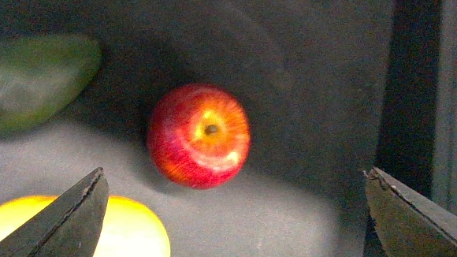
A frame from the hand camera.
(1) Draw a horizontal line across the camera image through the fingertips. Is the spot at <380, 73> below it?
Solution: No
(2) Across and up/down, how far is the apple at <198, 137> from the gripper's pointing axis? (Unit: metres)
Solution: Left: 0.013 m; down: 0.059 m
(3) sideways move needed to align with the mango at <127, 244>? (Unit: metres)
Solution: Left: 0.058 m
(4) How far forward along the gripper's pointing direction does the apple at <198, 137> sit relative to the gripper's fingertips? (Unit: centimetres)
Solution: 10.3 cm
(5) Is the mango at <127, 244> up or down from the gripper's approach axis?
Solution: Down
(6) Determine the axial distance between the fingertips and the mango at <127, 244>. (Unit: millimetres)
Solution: 53 mm
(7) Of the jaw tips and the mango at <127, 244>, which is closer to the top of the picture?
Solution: The jaw tips
